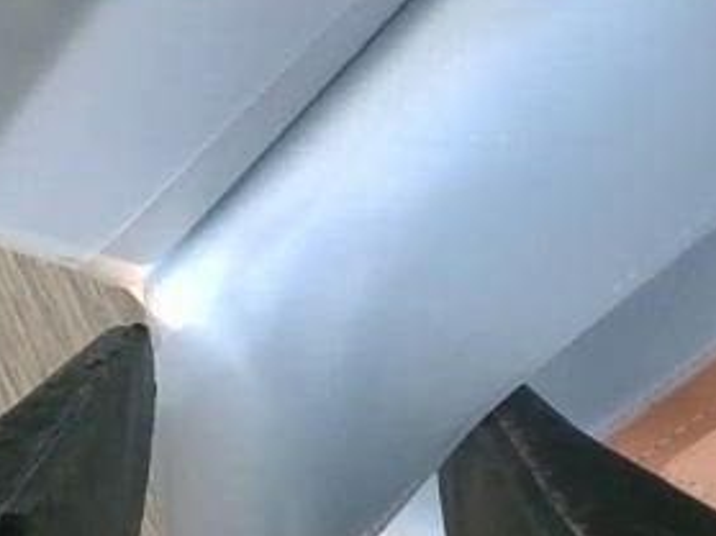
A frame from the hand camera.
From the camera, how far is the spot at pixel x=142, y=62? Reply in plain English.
Roughly 136 millimetres.
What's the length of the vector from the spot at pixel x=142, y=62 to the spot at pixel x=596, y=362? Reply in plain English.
About 74 millimetres.
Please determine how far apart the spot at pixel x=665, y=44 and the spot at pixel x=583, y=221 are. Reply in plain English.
About 22 millimetres.
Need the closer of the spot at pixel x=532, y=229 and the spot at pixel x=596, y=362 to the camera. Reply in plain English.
It's the spot at pixel x=532, y=229.
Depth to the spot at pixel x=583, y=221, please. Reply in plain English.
The depth is 131 millimetres.
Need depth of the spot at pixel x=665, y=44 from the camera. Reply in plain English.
Roughly 126 millimetres from the viewpoint.
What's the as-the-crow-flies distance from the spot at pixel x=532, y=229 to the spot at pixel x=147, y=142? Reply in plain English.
My estimate is 52 millimetres.
